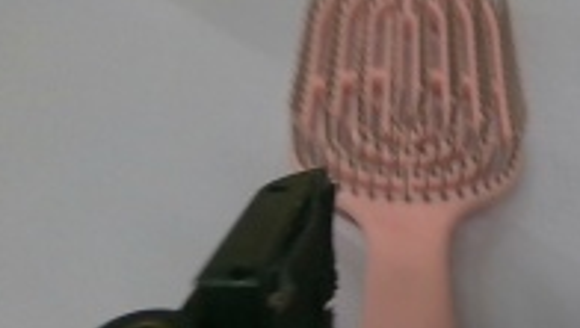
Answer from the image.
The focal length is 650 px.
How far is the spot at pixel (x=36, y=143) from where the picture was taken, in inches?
roughly 8.7 inches

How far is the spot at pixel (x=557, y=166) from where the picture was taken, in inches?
roughly 7.6 inches

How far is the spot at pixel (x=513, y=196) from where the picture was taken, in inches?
roughly 7.4 inches

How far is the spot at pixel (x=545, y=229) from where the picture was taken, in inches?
roughly 7.0 inches

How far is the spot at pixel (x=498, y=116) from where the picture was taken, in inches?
roughly 7.7 inches

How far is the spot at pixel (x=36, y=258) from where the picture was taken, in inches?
roughly 7.6 inches

